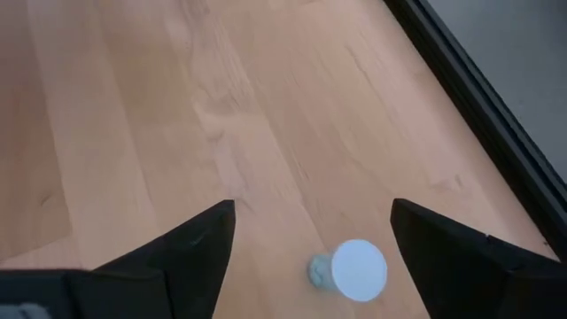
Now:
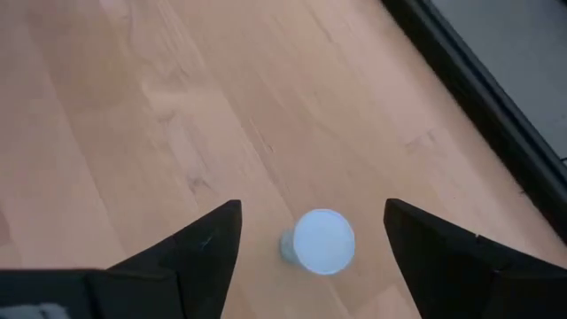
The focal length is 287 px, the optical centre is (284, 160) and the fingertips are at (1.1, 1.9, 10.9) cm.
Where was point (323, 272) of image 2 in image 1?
[358, 299]
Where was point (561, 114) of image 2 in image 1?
out of view
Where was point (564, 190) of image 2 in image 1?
out of view
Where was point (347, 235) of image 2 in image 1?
[381, 265]
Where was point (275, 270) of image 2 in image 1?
[303, 294]
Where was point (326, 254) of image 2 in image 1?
[361, 281]
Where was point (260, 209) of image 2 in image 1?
[294, 233]
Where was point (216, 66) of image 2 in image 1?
[263, 95]
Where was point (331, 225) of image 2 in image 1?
[368, 255]
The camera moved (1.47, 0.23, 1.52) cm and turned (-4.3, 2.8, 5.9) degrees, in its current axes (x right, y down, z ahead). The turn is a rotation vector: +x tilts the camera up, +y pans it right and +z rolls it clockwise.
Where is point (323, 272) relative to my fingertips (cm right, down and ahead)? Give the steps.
Same point in image 1: (358, 299)
Lens distortion: small
Corrected for the turn = (358, 299) rotated by (4.3, -2.8, -5.9) degrees = (353, 265)
Disparity in x = 353 - 323 = 30 px
Pixels from centre = 353 - 284 = 69 px
Depth = (focal length * move right - pixels from centre * move ahead) / disparity = (287 * 1.47 - 69 * 1.52) / 30 = (421.89 - 104.88) / 30 = 317.01 / 30 = 10.6 cm
Right of the camera = (x - centre x) * depth / focal length = (323 - 284) * 10.6 / 287 = 1.4 cm
Down from the camera = (y - centre y) * depth / focal length = (272 - 160) * 10.6 / 287 = 4.1 cm
From the fingertips = (right, down, depth) - fingertips = (1.4, 4.1, 10.6) - (1.1, 1.9, 10.9) = (0.3, 2.2, -0.3) cm
Would closing now pinch that exact spot? no
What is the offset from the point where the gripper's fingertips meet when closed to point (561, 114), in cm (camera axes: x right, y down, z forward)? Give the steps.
Same point in image 1: out of view, so can't triangulate
Estimated depth ≈ 20.6 cm
Right of the camera ≈ 20.2 cm
Down from the camera ≈ -3.4 cm
From the fingertips = (right, down, depth) - fingertips = (20.2, -3.4, 20.6) - (1.1, 1.9, 10.9) = (19.1, -5.3, 9.7) cm
Would closing now pinch that exact spot? no
